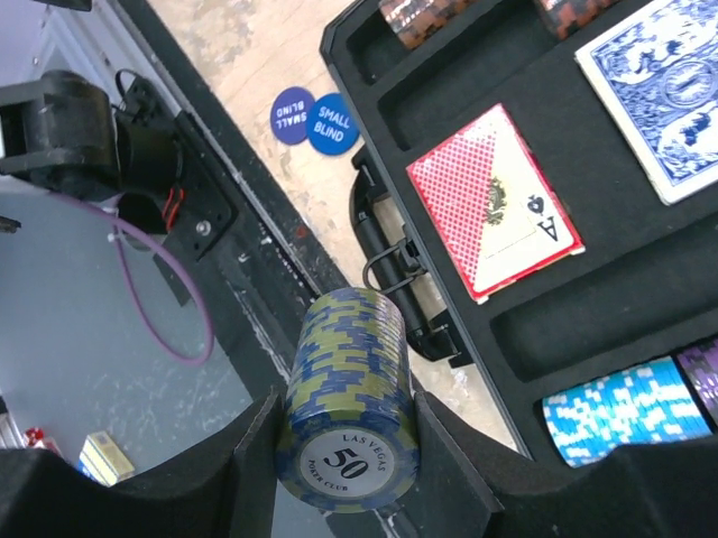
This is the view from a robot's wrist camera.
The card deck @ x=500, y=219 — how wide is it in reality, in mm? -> 63
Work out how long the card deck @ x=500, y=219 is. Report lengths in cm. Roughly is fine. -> 9
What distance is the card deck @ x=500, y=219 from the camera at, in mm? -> 269
